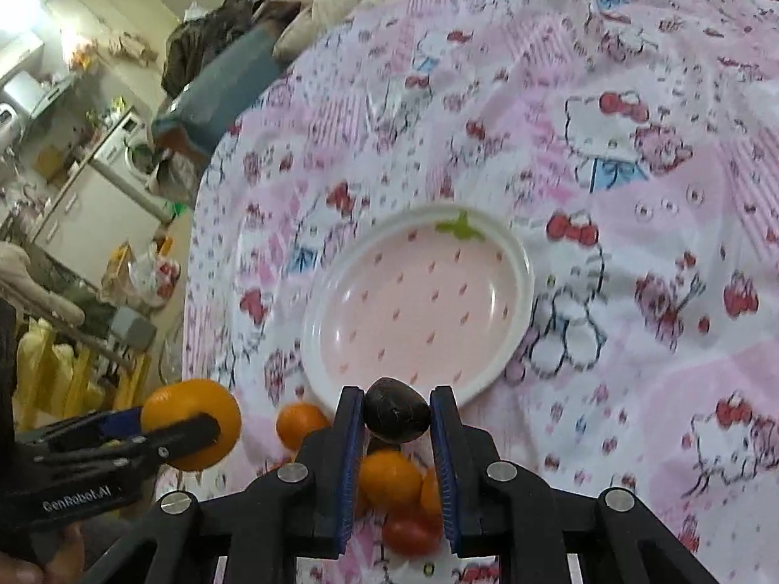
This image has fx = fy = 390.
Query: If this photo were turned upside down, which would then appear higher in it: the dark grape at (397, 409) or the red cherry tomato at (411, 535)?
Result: the red cherry tomato
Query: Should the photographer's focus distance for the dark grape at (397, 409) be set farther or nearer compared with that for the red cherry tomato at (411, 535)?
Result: nearer
